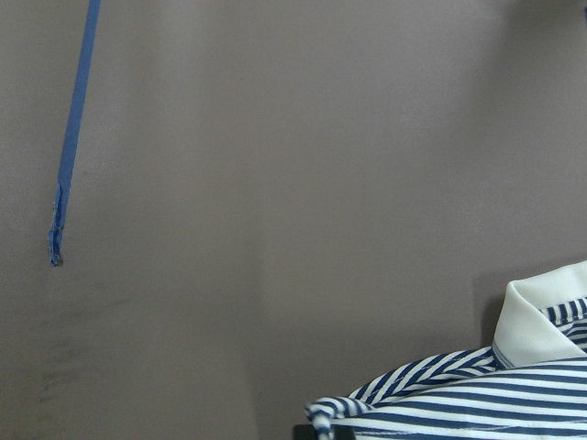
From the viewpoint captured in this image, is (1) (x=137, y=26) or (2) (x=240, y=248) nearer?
(2) (x=240, y=248)

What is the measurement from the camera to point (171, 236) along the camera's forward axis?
281 mm

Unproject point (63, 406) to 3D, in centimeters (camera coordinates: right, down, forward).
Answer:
(-13.4, 10.7, 24.7)

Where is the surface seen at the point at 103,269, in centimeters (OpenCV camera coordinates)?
(-12.3, 3.0, 27.4)

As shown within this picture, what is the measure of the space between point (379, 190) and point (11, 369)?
255 millimetres

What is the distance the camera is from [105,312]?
0.265 m

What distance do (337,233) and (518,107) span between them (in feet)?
0.547

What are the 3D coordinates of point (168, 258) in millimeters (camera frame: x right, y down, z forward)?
(-81, 24, 276)

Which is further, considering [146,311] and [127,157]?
[127,157]

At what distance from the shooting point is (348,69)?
32.5 cm

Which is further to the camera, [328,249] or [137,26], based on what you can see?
[137,26]

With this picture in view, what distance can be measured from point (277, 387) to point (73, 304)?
13.7cm

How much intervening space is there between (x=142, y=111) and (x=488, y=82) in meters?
0.258

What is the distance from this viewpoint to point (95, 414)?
0.805 feet

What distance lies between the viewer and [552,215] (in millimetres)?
285

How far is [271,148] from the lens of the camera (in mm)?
303

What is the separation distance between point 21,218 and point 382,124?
0.257 meters

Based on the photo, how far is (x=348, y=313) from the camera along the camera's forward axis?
0.263 meters

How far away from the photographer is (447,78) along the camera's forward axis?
0.321m

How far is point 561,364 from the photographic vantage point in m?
0.223

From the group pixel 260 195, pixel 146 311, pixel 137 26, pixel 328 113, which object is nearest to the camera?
pixel 146 311

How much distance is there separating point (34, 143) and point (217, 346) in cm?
19.9

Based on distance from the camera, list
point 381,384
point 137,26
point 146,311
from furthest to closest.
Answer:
point 137,26 > point 146,311 > point 381,384
